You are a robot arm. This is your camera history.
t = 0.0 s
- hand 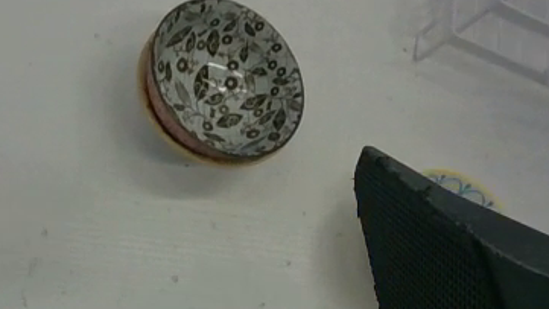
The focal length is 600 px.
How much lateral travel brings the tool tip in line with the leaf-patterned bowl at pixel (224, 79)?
right 0.027 m
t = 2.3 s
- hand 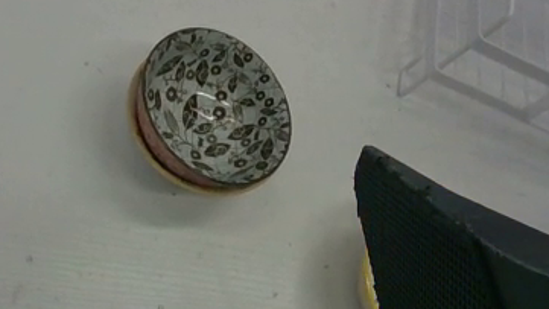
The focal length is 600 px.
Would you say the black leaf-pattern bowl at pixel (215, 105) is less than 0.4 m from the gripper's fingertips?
yep
